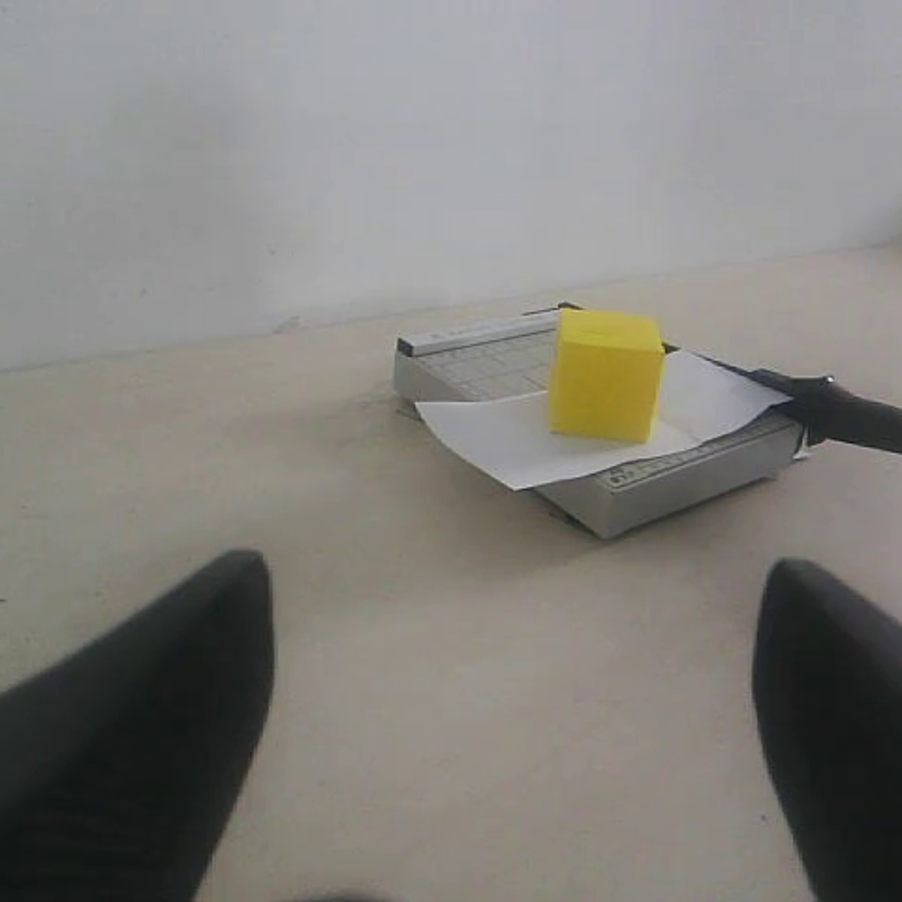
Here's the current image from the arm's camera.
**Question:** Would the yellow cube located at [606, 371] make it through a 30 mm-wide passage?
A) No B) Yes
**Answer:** A

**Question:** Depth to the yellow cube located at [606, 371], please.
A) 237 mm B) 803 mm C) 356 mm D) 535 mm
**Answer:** D

